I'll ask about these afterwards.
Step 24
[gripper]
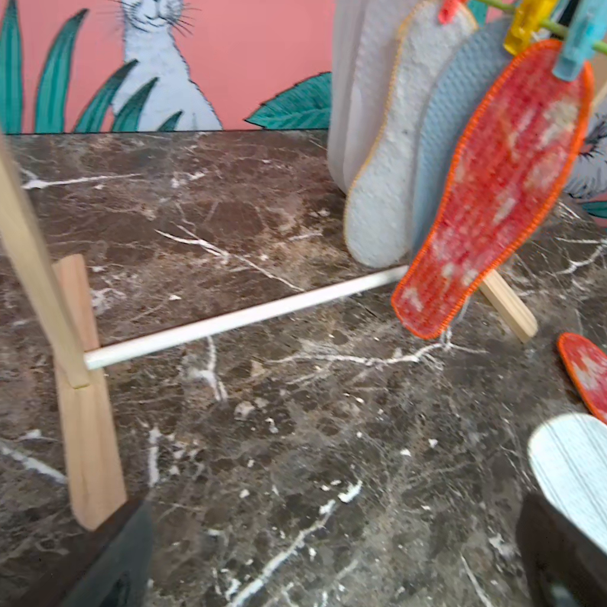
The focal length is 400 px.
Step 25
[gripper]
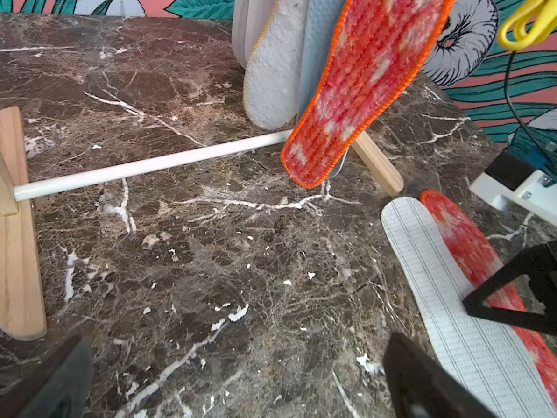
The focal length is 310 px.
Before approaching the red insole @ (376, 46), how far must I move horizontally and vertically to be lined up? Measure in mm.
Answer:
112 to the right; 59 up
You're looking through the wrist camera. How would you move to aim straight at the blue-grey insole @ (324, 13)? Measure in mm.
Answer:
80 to the right; 80 up
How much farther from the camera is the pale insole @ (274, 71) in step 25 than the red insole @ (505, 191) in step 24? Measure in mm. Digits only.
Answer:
71
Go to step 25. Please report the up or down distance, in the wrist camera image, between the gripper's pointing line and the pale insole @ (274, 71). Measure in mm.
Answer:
24 up
